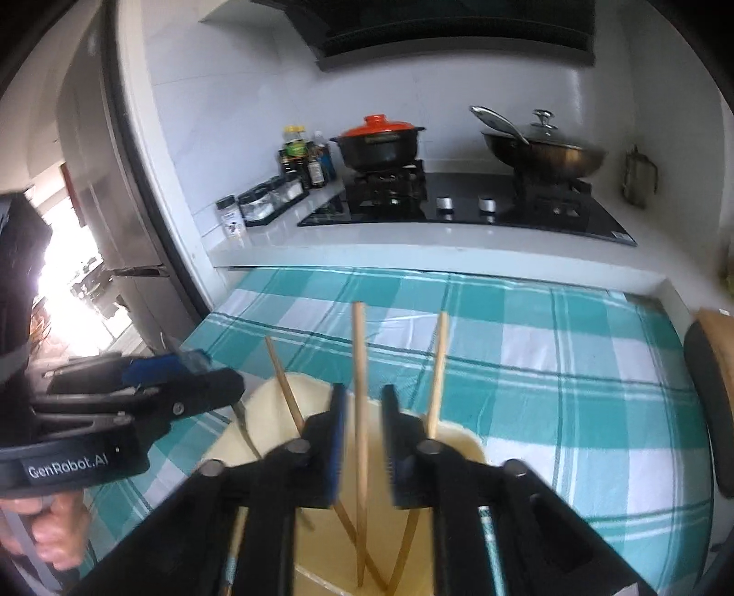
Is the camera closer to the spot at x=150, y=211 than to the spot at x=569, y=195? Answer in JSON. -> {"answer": false}
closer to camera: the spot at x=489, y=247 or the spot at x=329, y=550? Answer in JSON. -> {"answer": "spot at x=329, y=550"}
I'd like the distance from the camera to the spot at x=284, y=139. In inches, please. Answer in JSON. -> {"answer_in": 33.9}
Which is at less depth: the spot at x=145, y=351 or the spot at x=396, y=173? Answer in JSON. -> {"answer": "spot at x=396, y=173"}
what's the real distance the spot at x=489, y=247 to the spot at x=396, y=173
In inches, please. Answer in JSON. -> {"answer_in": 14.8}
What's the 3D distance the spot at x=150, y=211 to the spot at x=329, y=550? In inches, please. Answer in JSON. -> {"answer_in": 31.4}
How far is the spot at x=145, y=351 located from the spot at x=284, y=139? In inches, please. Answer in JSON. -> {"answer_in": 76.6}
